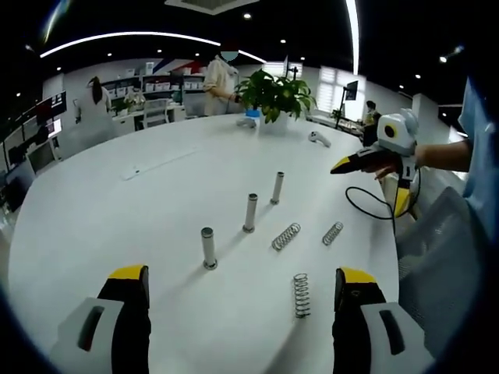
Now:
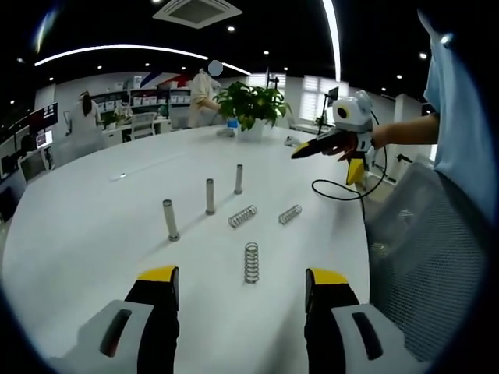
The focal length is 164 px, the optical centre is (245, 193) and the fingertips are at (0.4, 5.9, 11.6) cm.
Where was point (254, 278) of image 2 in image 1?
[304, 312]
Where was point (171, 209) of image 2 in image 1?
[212, 241]
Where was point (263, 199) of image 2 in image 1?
[301, 210]
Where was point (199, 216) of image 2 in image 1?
[236, 234]
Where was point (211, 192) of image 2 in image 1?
[253, 210]
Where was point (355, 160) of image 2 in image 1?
[402, 191]
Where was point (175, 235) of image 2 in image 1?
[213, 263]
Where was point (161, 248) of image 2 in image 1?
[195, 277]
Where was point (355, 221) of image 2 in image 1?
[388, 239]
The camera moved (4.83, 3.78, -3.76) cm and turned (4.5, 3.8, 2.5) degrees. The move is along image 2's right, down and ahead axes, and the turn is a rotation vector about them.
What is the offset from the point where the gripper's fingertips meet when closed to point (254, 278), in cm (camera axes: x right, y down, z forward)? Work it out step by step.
Match in image 1: (304, 312)
Lens distortion: too large to triangulate
Estimated depth ≈ 16.2 cm
Right of the camera ≈ 1.0 cm
Down from the camera ≈ 9.2 cm
Offset = (right, down, depth) − fingertips = (1.0, 9.2, 16.2) − (0.4, 5.9, 11.6) = (0.6, 3.3, 4.6) cm
Would the fingertips close on that exact spot? no
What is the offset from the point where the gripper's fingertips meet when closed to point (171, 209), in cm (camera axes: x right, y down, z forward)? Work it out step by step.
Match in image 1: (212, 241)
Lens distortion: small
Without the rotation = (212, 241) rotated by (-4.5, -3.8, -2.5) degrees = (202, 258)
Disparity in y = 258 − 209 = 49 px
Pixels from centre = 258 − 193 = 65 px
Depth = (focal length × move down − pixels from centre × move ahead) / disparity = (164 × 3.78 − 65 × (-3.76)) / 49 = (619.92 − (-244.4)) / 49 = 864.32 / 49 = 17.6 cm
Right of the camera ≈ -8.5 cm
Down from the camera ≈ 1.9 cm
Offset = (right, down, depth) − fingertips = (-8.5, 1.9, 17.6) − (0.4, 5.9, 11.6) = (-8.9, -4.0, 6.0) cm
Would the fingertips close on that exact spot? no
